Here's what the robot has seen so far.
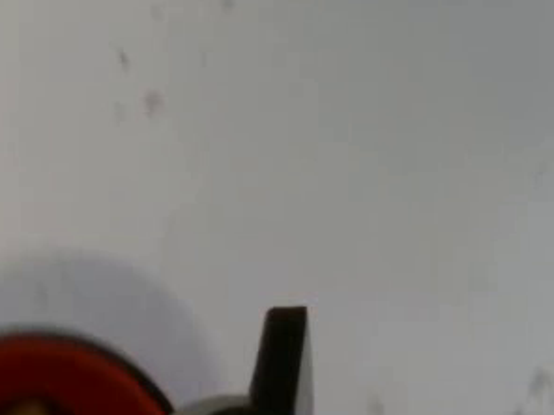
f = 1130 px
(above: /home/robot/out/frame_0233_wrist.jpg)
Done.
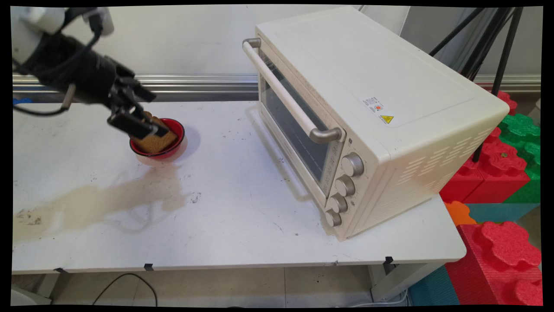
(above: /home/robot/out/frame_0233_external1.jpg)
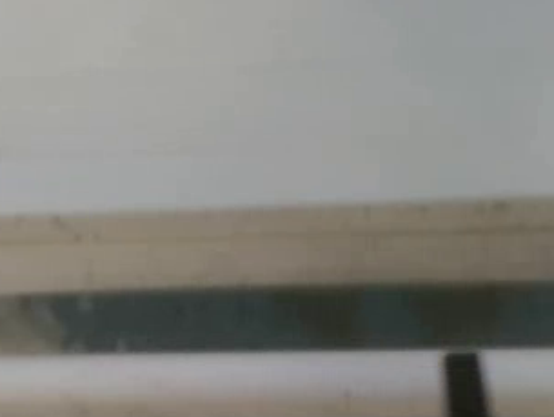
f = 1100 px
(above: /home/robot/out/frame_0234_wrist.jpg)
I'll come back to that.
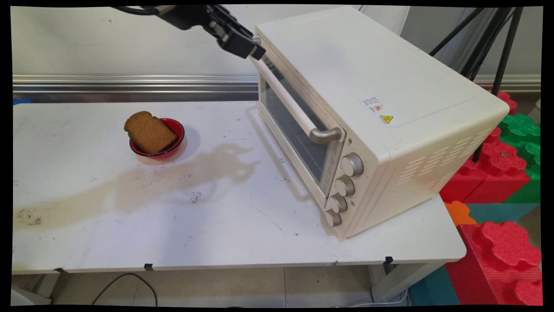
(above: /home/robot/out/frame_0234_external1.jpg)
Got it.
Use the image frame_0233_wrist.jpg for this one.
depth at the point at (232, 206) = 522 mm
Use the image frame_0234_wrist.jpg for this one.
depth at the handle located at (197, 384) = 325 mm
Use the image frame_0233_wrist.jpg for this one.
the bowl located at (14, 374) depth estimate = 497 mm
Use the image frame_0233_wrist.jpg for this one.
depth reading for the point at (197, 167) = 530 mm
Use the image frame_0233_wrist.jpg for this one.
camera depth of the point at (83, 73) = 555 mm
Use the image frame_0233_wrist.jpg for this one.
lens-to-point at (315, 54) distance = 527 mm
